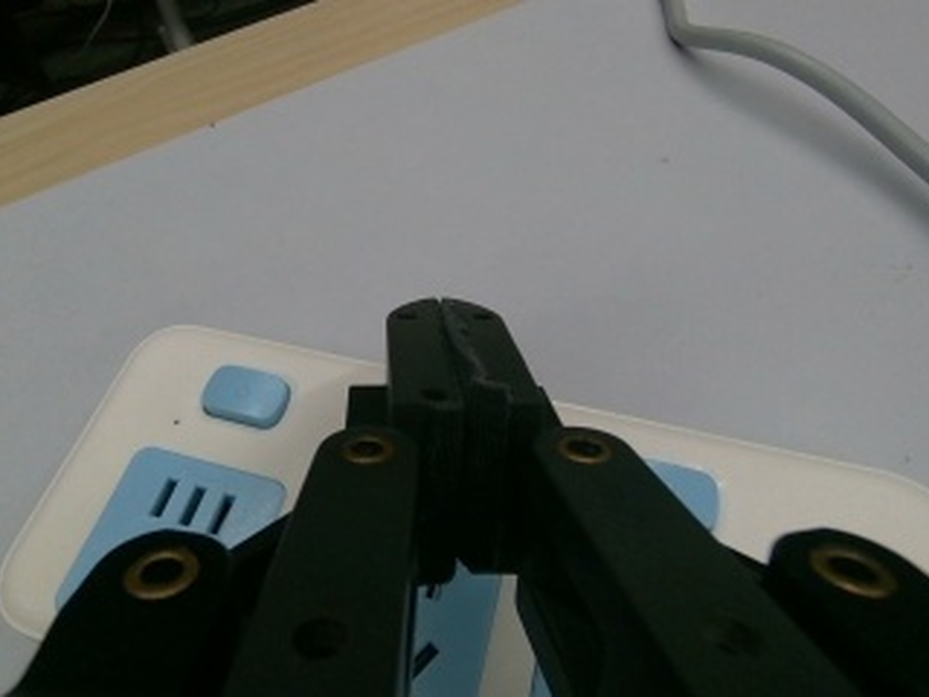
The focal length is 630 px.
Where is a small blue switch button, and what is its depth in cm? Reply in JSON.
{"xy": [248, 393], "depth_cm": 13.3}
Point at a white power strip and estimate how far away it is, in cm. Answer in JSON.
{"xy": [791, 492], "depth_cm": 11.3}
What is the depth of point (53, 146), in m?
0.282
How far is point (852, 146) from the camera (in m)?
0.201
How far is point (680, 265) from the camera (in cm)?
18.1
